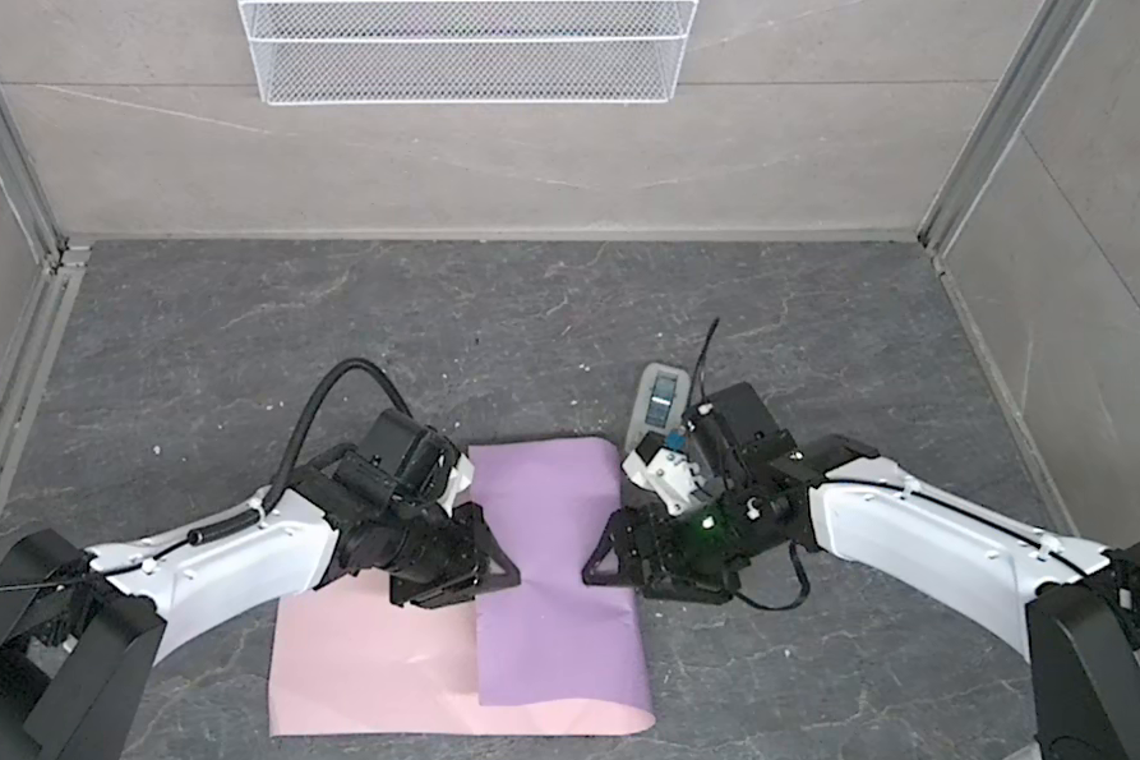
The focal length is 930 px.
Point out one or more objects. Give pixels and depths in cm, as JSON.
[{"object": "white wire mesh basket", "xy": [321, 35], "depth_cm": 95.2}]
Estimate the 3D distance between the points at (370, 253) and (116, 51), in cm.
38.4
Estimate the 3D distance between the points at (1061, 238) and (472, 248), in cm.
67.9
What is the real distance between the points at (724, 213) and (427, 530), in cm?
68.8
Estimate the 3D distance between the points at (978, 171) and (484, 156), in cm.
61.1
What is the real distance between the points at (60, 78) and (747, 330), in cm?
86.8
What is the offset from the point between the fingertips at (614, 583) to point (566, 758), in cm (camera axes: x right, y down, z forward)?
-5.0, 14.4, -3.9
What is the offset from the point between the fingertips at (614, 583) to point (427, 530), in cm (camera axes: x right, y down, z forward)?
-17.2, -7.2, -10.0
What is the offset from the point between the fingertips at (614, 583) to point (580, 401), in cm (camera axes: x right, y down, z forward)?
-0.4, -15.1, 20.2
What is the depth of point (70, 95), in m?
1.101
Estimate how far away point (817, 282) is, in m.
1.189
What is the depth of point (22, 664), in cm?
49.1
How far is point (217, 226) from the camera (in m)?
1.258
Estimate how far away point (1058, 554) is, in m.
0.501
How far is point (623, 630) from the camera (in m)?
0.829
